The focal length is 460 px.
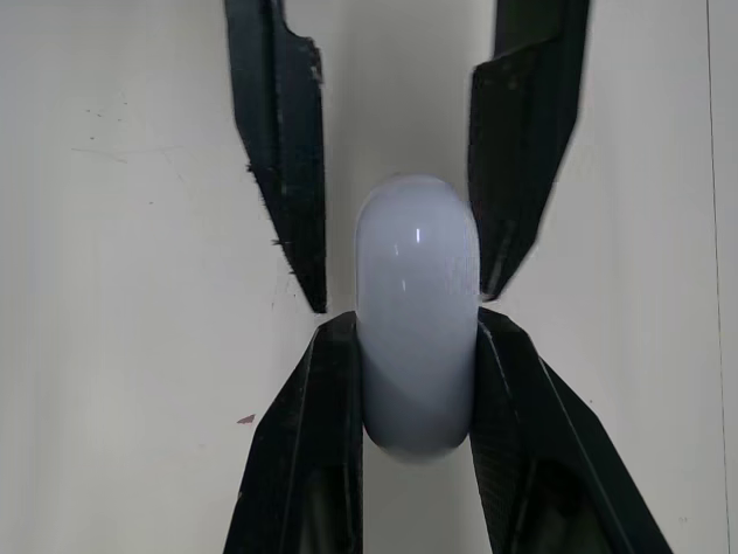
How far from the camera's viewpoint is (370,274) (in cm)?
7.4

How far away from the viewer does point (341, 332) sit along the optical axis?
78mm

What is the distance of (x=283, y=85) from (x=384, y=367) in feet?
0.162

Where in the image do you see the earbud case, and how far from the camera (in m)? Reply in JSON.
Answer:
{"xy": [417, 277], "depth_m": 0.072}

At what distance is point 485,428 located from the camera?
7.3cm

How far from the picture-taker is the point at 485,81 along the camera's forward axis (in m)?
0.092

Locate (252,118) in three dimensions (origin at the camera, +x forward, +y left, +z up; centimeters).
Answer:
(7.7, 2.0, 2.7)

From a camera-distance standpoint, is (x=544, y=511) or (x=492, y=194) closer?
(x=544, y=511)

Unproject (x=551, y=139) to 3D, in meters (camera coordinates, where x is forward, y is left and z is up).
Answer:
(0.086, -0.035, 0.026)

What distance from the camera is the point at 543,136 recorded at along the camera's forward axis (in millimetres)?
86

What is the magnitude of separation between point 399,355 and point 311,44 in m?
0.055

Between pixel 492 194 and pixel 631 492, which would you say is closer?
pixel 631 492

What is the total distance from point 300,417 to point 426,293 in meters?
0.027

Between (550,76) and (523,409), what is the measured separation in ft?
0.195

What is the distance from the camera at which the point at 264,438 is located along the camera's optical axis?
6.5 cm

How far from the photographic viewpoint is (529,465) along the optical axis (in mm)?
61

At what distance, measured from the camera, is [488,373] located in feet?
0.238

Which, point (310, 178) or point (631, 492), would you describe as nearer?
point (631, 492)
